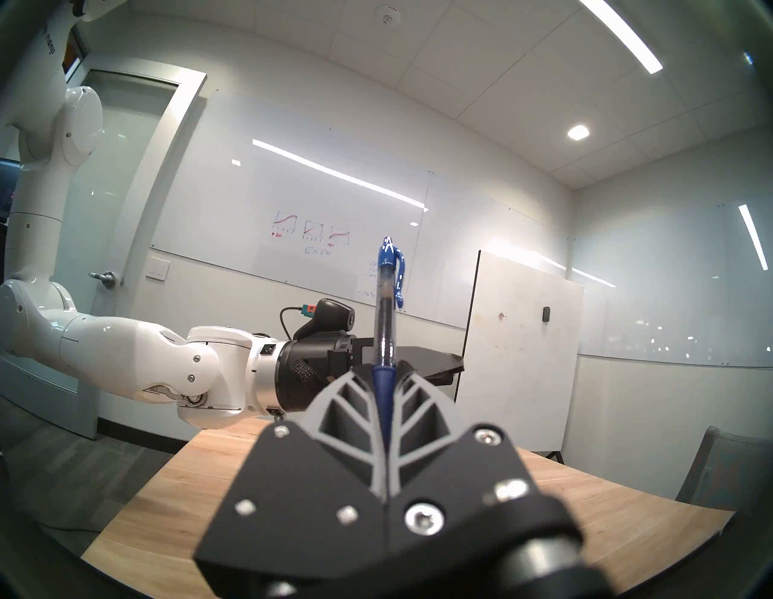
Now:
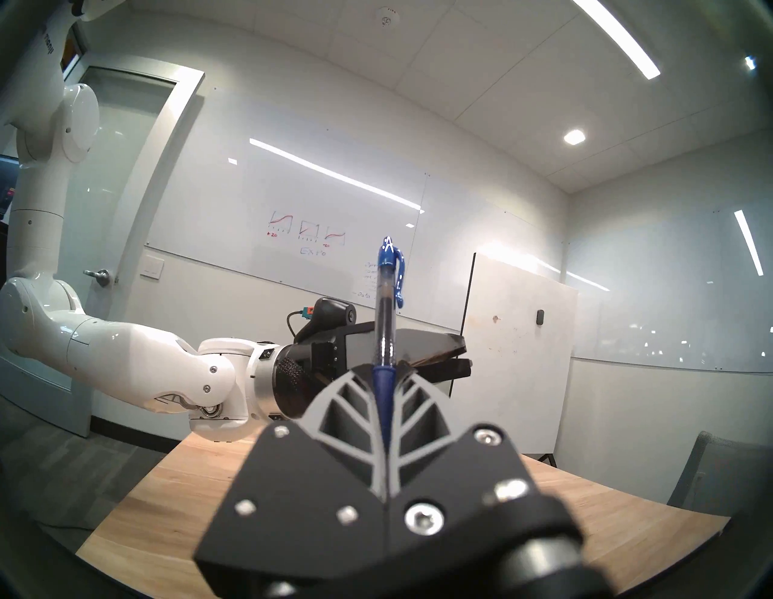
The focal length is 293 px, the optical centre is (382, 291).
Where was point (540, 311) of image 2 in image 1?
[546, 308]
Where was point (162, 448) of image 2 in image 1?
[170, 449]
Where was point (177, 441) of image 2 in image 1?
[184, 442]
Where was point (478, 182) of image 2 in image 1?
[482, 179]
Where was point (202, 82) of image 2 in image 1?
[204, 84]
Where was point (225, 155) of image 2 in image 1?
[228, 157]
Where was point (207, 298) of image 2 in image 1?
[212, 299]
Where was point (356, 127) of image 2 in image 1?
[358, 126]
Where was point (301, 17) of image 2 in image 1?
[302, 17]
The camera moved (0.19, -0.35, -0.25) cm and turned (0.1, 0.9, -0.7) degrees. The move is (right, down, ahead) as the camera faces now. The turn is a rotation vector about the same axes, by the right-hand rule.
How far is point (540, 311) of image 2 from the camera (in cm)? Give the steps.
Match in image 1: (546, 308)
Lens distortion: small
Corrected for the turn = (546, 308) rotated by (-0.1, -0.9, 0.7) degrees = (540, 310)
Parallax in y = 310 - 311 = -1 px, too small to triangulate
Estimated depth ≈ 234.3 cm
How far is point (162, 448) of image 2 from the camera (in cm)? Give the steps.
Match in image 1: (170, 449)
Lens distortion: too large to triangulate
Estimated depth ≈ 155.9 cm
